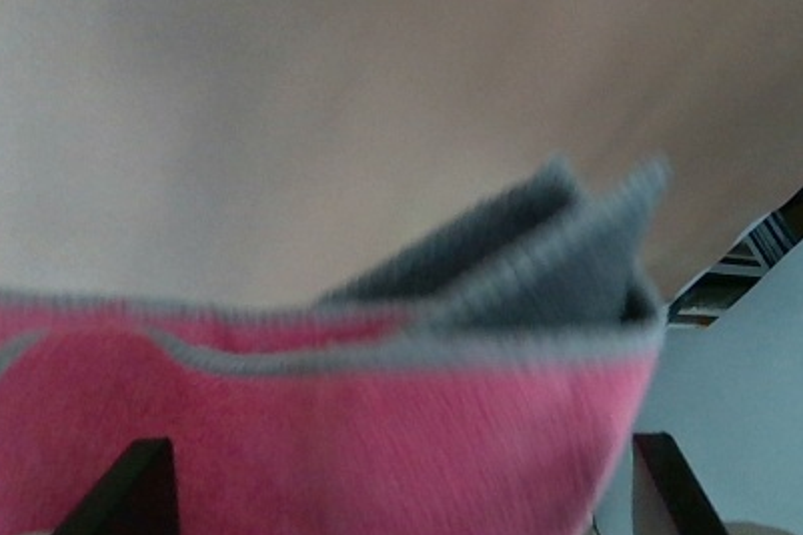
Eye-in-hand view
How long is a straight line from the fingertips to the cloth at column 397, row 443 in cm? Answer: 1.4
